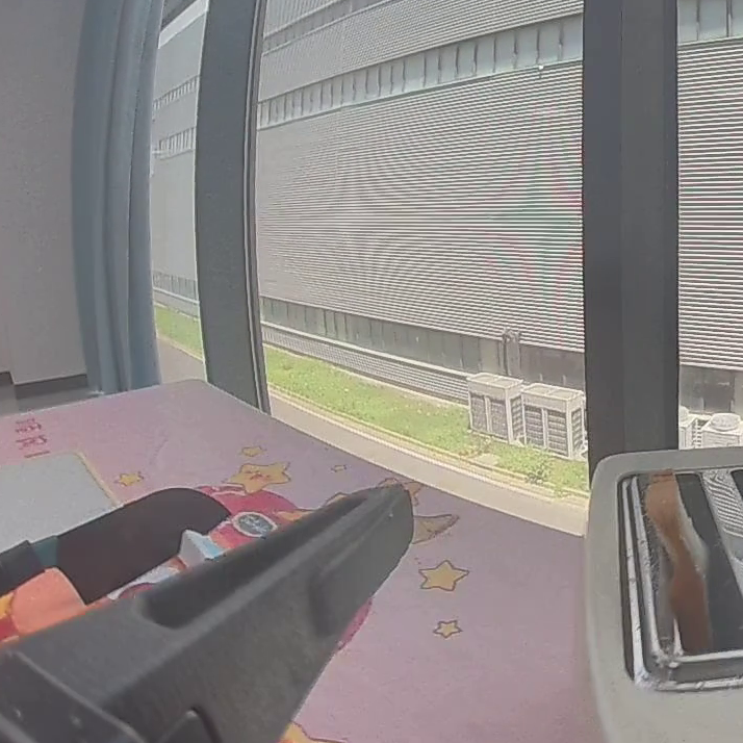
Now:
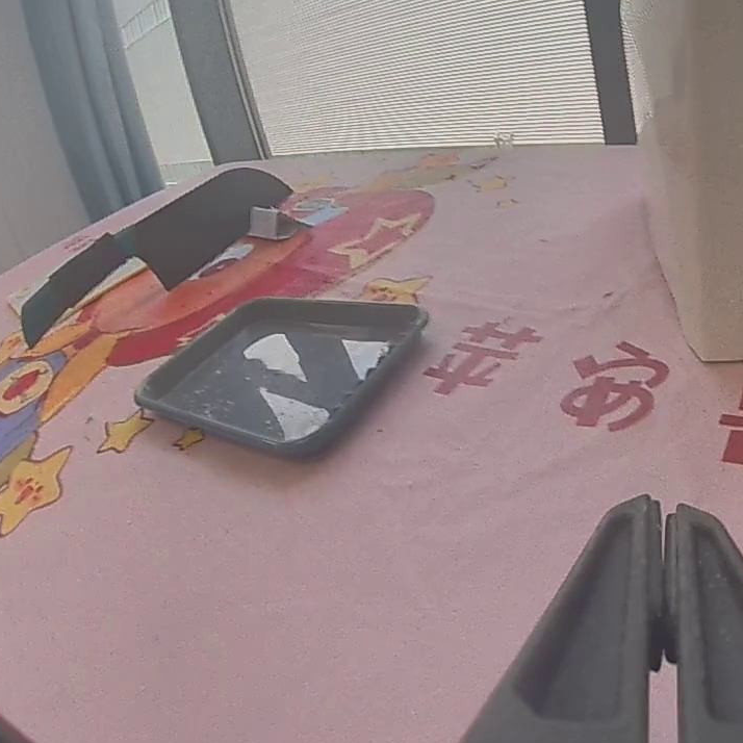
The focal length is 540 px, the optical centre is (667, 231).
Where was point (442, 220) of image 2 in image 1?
[375, 635]
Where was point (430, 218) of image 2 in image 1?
[363, 625]
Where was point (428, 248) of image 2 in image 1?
[351, 688]
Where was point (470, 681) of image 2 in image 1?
out of view
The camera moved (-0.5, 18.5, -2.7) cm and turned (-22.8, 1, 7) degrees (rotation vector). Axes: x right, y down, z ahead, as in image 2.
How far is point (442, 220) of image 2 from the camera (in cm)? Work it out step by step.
Match in image 1: (375, 635)
Lens distortion: too large to triangulate
Estimated depth ≈ 42.4 cm
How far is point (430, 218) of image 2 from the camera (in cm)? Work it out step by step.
Match in image 1: (363, 625)
Lens distortion: too large to triangulate
Estimated depth ≈ 43.3 cm
